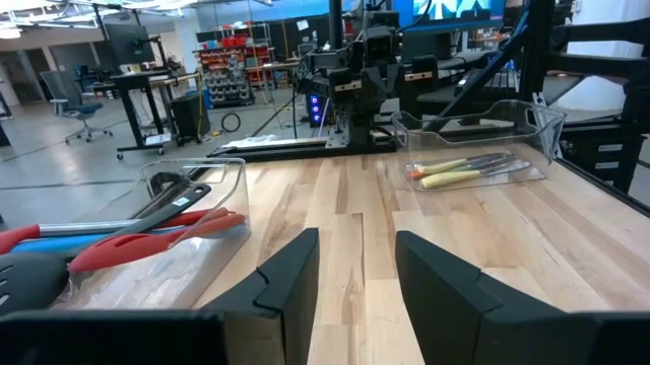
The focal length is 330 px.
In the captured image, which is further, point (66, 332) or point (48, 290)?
point (48, 290)

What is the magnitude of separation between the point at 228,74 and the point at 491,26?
3962 mm

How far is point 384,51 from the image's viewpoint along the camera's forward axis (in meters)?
0.559

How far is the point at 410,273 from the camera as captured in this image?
91 mm

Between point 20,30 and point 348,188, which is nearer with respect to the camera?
point 348,188

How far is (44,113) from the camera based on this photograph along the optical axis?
173.08 inches

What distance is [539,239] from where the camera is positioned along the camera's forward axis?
38.2 cm

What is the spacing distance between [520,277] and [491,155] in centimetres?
25.8

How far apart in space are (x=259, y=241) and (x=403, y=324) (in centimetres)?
23.4

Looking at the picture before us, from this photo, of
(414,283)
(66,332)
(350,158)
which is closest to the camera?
(66,332)

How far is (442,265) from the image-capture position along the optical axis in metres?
0.079

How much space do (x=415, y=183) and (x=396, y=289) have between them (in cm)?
24.5

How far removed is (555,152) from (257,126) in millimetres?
3444

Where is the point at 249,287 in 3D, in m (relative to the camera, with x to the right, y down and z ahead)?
(-0.016, 0.020, 0.067)

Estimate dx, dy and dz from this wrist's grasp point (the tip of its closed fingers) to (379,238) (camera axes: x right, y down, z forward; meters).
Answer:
(0.057, 0.048, 0.316)

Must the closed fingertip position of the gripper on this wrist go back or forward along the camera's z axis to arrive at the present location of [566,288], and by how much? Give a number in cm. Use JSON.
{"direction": "forward", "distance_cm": 20.3}

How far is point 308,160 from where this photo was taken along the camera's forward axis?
733mm

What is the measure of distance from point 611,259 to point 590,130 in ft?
1.685

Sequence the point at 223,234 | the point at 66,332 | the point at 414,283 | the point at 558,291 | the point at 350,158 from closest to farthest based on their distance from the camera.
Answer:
the point at 66,332, the point at 414,283, the point at 558,291, the point at 223,234, the point at 350,158

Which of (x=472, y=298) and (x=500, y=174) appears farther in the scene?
(x=500, y=174)

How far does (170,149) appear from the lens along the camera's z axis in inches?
135.57

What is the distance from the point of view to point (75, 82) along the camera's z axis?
383.0 centimetres

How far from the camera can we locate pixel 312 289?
0.283ft

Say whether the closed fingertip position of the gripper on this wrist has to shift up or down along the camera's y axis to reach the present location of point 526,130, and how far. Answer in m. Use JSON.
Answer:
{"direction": "up", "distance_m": 0.116}

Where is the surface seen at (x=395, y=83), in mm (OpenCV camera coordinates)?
(118, -180, 573)

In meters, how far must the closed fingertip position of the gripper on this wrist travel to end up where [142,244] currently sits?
0.282

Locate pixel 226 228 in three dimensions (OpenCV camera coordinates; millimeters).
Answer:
(-143, 60, 467)
